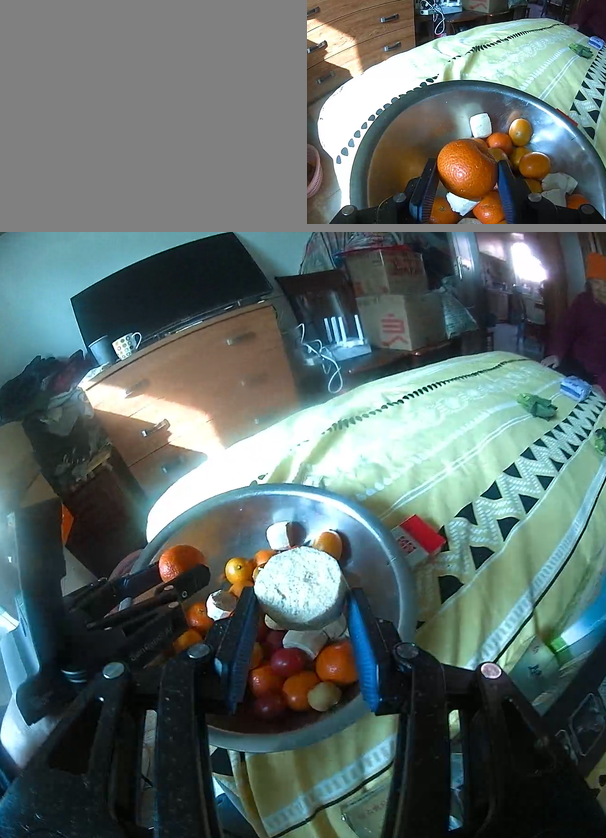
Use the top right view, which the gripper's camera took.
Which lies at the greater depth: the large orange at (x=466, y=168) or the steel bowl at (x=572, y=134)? the steel bowl
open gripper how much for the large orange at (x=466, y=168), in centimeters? approximately 3.4 centimeters
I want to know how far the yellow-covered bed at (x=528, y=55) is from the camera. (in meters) approximately 0.511 meters
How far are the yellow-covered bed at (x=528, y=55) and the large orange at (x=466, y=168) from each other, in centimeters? approximately 50.6 centimeters
